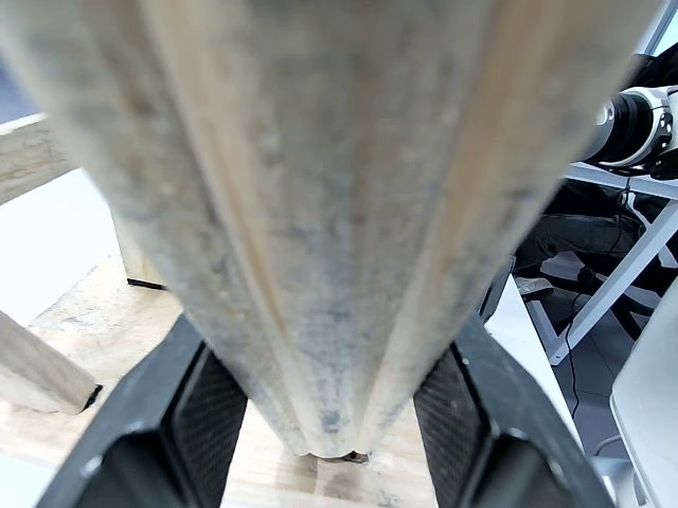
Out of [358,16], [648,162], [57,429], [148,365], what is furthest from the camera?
[648,162]

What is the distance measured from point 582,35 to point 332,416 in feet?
0.26

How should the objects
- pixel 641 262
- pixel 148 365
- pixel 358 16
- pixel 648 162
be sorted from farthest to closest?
pixel 641 262 → pixel 648 162 → pixel 148 365 → pixel 358 16

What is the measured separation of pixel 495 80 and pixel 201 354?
2.47 inches

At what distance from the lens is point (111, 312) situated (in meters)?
0.23

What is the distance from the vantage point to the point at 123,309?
0.24m

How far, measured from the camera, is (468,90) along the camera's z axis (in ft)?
0.11

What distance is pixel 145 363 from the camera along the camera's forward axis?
0.197ft

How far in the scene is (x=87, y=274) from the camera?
258mm

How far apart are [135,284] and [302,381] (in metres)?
0.24

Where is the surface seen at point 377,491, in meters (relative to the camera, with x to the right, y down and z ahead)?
(0.019, 0.110, 0.159)

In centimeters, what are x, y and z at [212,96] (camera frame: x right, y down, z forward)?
(-1.3, -1.8, 3.3)

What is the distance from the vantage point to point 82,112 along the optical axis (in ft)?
0.11

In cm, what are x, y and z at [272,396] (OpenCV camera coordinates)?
(-1.5, 2.8, 7.2)

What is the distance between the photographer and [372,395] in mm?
72

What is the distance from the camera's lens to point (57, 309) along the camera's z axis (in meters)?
0.23

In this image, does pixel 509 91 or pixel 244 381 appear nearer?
pixel 509 91

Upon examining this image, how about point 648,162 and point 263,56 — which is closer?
point 263,56

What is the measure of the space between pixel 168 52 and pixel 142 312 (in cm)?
24.5

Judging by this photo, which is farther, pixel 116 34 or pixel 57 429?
pixel 57 429

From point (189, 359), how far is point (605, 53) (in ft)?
0.24

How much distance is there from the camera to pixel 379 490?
16.0 cm

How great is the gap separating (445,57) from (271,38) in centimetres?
1.6
